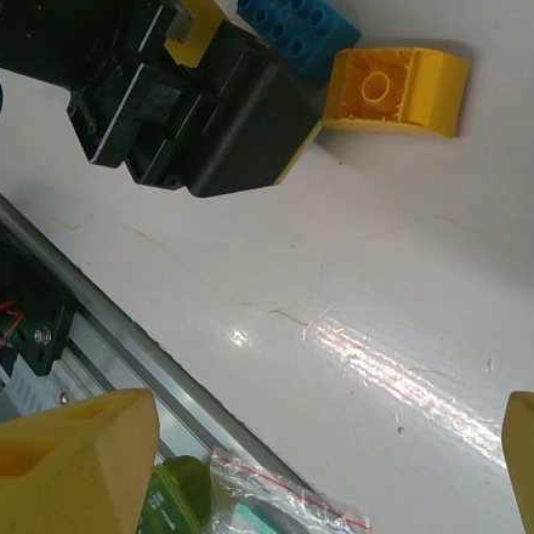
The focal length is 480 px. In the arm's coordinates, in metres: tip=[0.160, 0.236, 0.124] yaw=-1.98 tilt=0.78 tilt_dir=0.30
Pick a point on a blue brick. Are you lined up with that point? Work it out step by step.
Blue brick: pixel (287, 15)
Going straight down, the gripper lands at: (484, 350)
Gap right in the image ≈ -0.084 m
Gap up in the image ≈ 0.156 m
Image right, in the arm's axes = (cos(yaw), sin(yaw)) = (cos(-1.98), sin(-1.98)) = (-0.398, -0.917)
Image up, in the arm's axes = (-sin(yaw), cos(yaw)) = (0.917, -0.398)
Move = gap right · image right + gap up · image up = -0.084 · (-0.398, -0.917) + 0.156 · (0.917, -0.398) = (0.176, 0.015) m
Goal = tip + move = (0.160, 0.236) + (0.176, 0.015) = (0.336, 0.251) m
Distance to move = √(0.176² + 0.015²) = 0.177 m
Lined up (within 0.02 m)? 0.177 ≥ 0.02, so no
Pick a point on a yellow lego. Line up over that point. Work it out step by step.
Yellow lego: pixel (384, 90)
Going straight down, the gripper lands at: (484, 350)
Gap right in the image ≈ -0.035 m
Gap up in the image ≈ 0.109 m
Image right, in the arm's axes = (cos(yaw), sin(yaw)) = (cos(-1.98), sin(-1.98)) = (-0.398, -0.917)
Image up, in the arm's axes = (-sin(yaw), cos(yaw)) = (0.917, -0.398)
Move = gap right · image right + gap up · image up = -0.035 · (-0.398, -0.917) + 0.109 · (0.917, -0.398) = (0.114, -0.011) m
Goal = tip + move = (0.160, 0.236) + (0.114, -0.011) = (0.274, 0.225) m
Distance to move = √(0.114² + (-0.011)²) = 0.115 m
Lined up to begin with (within 0.02 m)? 0.115 ≥ 0.02, so no
